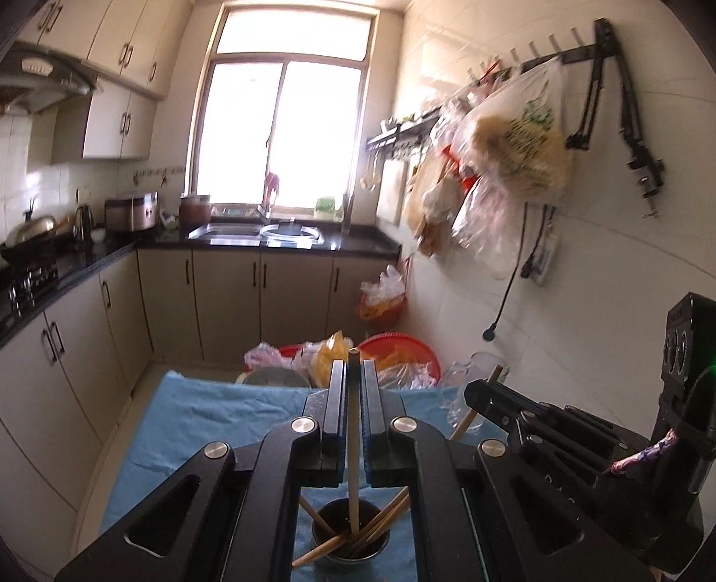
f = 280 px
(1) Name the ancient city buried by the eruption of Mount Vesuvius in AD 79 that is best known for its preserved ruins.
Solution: Pompeii
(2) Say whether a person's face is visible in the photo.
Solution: No
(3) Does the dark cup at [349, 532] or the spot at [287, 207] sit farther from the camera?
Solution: The spot at [287, 207] is more distant.
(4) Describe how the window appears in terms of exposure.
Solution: Bright and overexposed
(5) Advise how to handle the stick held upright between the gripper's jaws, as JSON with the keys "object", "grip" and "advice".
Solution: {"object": "thin wooden stick", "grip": "light but firm", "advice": "Keep it upright and lift it straight up so it clears the cup without tipping it."}
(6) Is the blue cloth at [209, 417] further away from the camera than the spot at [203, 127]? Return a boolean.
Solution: false
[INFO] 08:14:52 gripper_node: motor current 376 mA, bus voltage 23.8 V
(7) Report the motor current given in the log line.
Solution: 376 mA
